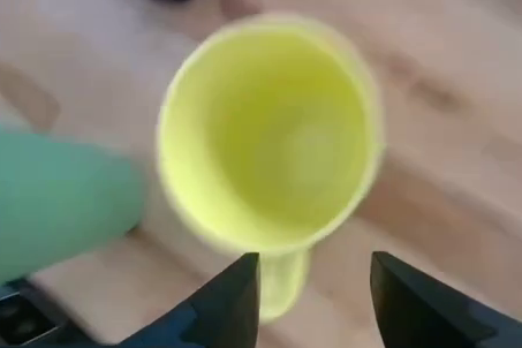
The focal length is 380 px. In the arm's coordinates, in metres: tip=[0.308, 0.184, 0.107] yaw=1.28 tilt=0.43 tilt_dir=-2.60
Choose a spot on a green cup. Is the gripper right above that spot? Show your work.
Green cup: at (25, 197)
Going straight down, the gripper lands at: (367, 222)
Error right in the picture ≈ -0.135 m
Error up in the picture ≈ 0.017 m
Picture right, in the arm's axes = (cos(yaw), sin(yaw)) = (cos(1.28), sin(1.28)) = (0.287, 0.958)
Picture up, in the arm's axes = (-sin(yaw), cos(yaw)) = (-0.958, 0.287)
Move = error right × picture right + error up × picture up = -0.135 × (0.287, 0.958) + 0.017 × (-0.958, 0.287) = (-0.055, -0.124) m
New position = tip + move = (0.308, 0.184) + (-0.055, -0.124) = (0.253, 0.060) m
Length of the move = √((-0.055)² + (-0.124)²) = 0.136 m
Lined up (within 0.02 m)? 0.136 ≥ 0.02, so no
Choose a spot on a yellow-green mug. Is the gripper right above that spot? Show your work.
Yellow-green mug: at (271, 138)
Going straight down, the gripper lands at: (367, 222)
Error right in the picture ≈ -0.059 m
Error up in the picture ≈ 0.050 m
Picture right, in the arm's axes = (cos(yaw), sin(yaw)) = (cos(1.28), sin(1.28)) = (0.287, 0.958)
Picture up, in the arm's axes = (-sin(yaw), cos(yaw)) = (-0.958, 0.287)
Move = error right × picture right + error up × picture up = -0.059 × (0.287, 0.958) + 0.050 × (-0.958, 0.287) = (-0.065, -0.042) m
New position = tip + move = (0.308, 0.184) + (-0.065, -0.042) = (0.243, 0.142) m
Length of the move = √((-0.065)² + (-0.042)²) = 0.077 m
Lined up (within 0.02 m)? 0.077 ≥ 0.02, so no
